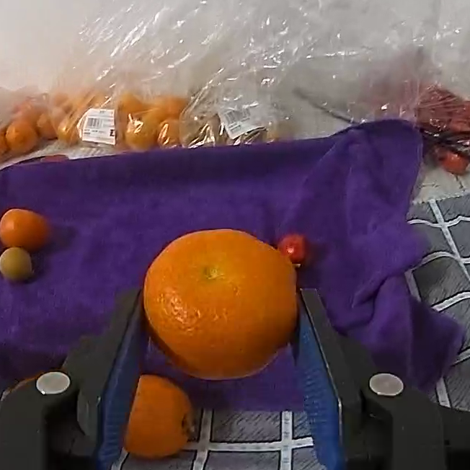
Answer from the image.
**Question:** Could you tell me whether the round orange @ (220,303) would fit into a gap 3 inches wide? Write 1 for yes and 0 for no.
**Answer:** 1

